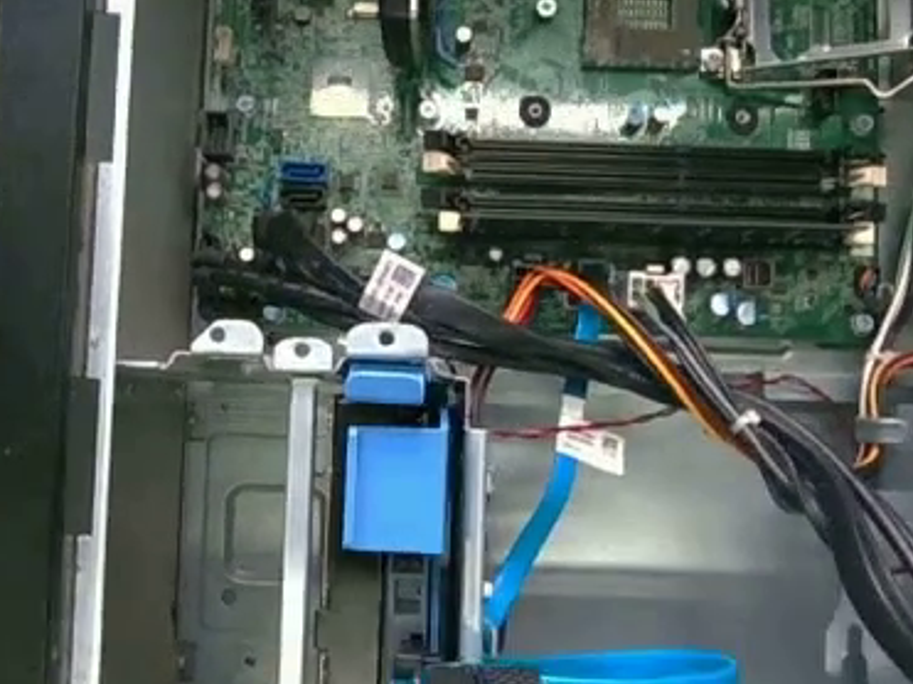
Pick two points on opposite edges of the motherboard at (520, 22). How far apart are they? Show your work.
Real size ≈ 24.2 cm
Endpoints: (213, 4), (904, 46)
Size in pixels = √((904 − 213)² + (46 − 4)²) = 692 px
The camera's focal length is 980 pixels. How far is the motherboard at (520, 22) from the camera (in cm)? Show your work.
Distance = focal length × real size / size in pixels = 980 × 24.2 / 692 = 34.3 cm
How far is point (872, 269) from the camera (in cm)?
33.8
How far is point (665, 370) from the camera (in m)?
0.29
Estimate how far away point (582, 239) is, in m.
0.34
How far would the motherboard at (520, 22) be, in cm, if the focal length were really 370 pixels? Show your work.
Distance = focal length × real size / size in pixels = 370 × 24.2 / 692 = 12.9 cm
